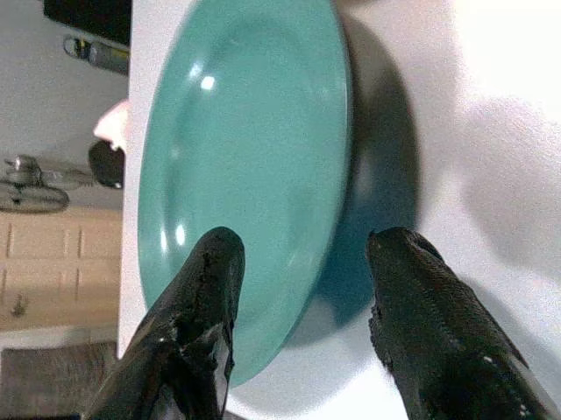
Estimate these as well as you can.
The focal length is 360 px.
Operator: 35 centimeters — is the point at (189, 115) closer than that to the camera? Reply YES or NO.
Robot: YES
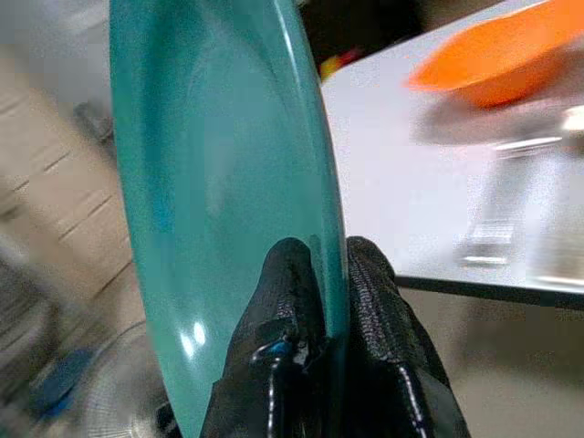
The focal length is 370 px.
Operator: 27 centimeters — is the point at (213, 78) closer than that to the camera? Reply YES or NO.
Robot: YES
